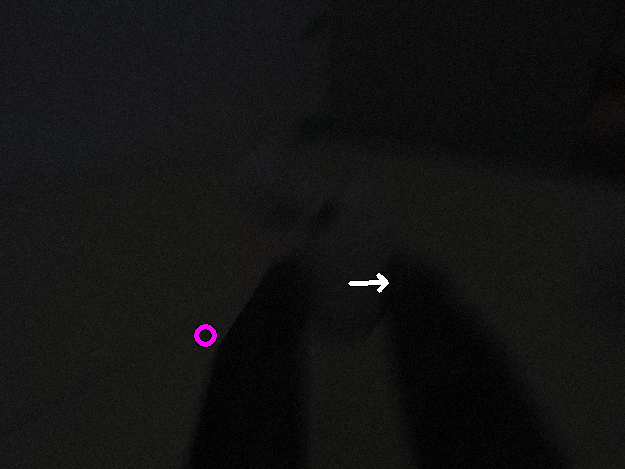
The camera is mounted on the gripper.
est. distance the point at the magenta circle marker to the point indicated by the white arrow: 20 cm
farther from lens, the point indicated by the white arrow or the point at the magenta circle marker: the point at the magenta circle marker
